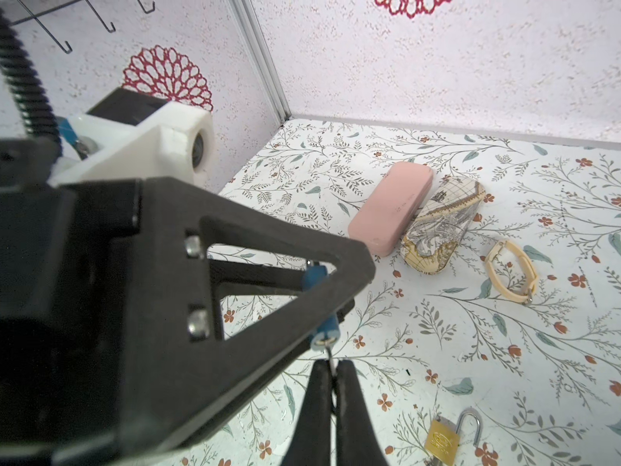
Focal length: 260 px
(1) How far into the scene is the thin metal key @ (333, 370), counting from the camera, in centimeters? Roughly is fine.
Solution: The depth is 9 centimeters.
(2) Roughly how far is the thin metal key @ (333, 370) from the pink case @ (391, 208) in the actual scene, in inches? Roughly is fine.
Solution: Just about 12 inches.
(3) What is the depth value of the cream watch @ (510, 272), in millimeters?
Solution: The cream watch @ (510, 272) sits about 315 millimeters away.
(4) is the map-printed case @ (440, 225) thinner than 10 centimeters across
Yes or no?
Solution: yes
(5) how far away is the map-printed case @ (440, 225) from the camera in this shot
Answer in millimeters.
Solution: It's roughly 336 millimeters from the lens.
